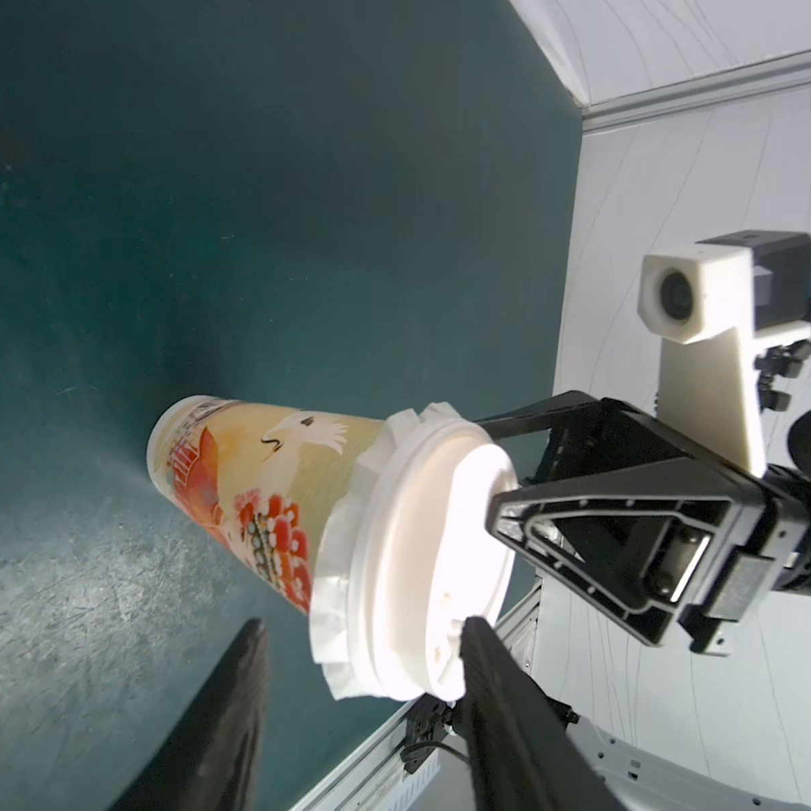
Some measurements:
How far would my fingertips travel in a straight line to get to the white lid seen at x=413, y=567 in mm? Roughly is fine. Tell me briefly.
Around 37 millimetres to the white lid seen at x=413, y=567.
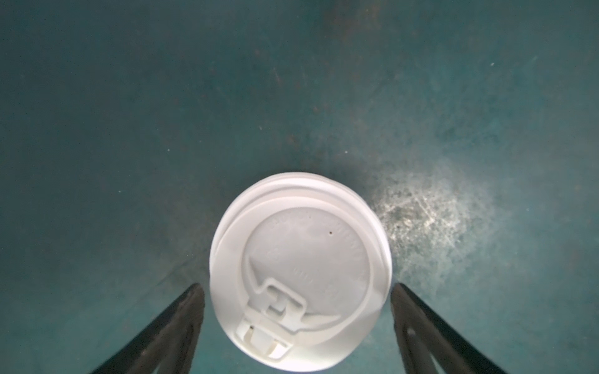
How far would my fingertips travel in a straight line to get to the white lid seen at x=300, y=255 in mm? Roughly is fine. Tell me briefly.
Around 22 millimetres to the white lid.
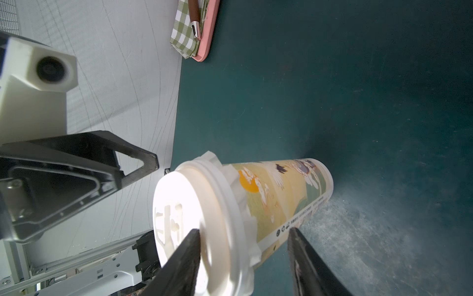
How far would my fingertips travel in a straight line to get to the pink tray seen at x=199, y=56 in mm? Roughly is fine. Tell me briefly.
Around 428 millimetres to the pink tray.
